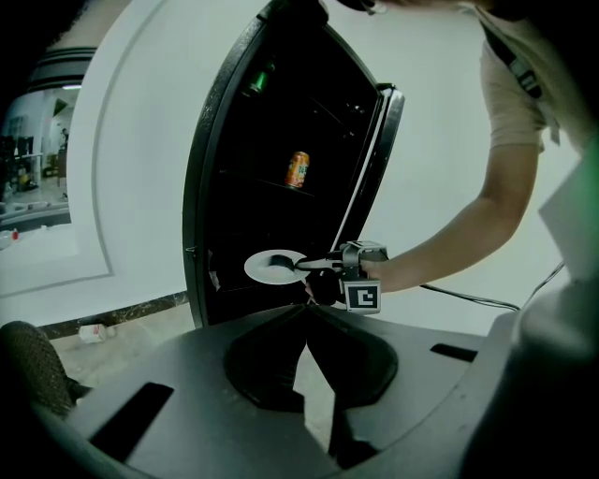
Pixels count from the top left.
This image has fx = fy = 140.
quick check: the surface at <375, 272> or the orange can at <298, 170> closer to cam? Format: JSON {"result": "surface at <375, 272>"}
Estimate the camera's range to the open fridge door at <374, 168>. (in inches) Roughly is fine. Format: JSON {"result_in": 12}
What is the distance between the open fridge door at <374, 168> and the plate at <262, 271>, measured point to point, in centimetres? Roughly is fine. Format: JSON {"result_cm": 37}
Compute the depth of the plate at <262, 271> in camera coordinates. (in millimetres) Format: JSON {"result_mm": 286}
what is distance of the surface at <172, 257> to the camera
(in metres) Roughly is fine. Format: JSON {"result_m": 0.42}
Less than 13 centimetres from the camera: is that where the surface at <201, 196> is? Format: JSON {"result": false}
